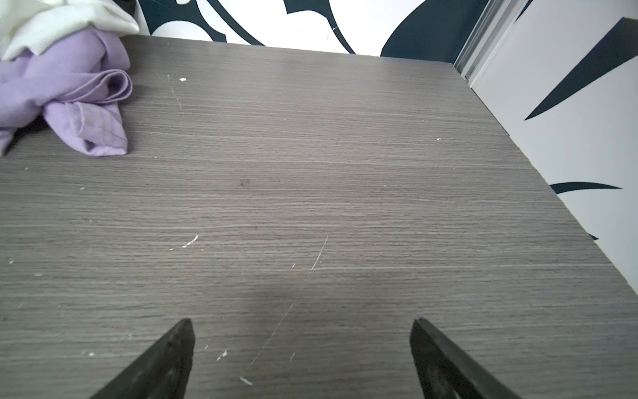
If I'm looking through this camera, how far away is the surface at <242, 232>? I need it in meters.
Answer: 0.168 m.
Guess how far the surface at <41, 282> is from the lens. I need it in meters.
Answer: 0.138 m.
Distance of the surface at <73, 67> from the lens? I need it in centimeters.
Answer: 19.8 cm.
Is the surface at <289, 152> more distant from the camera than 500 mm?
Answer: No.
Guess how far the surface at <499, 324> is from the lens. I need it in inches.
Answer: 5.8 in.
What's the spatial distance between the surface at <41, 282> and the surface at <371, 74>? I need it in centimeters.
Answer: 39.3 cm.
